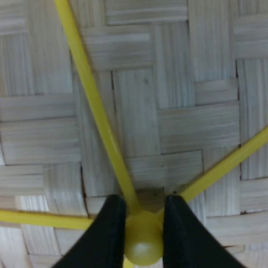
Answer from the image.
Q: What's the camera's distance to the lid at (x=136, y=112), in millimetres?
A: 121 millimetres.
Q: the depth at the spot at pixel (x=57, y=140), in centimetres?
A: 12 centimetres.
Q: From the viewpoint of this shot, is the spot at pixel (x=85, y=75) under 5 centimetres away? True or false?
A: False.
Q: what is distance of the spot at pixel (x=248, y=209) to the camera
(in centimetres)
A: 13 centimetres.
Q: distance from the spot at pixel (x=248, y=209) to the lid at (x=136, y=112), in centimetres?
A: 6 centimetres.
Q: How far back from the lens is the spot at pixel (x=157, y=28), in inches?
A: 5 inches.
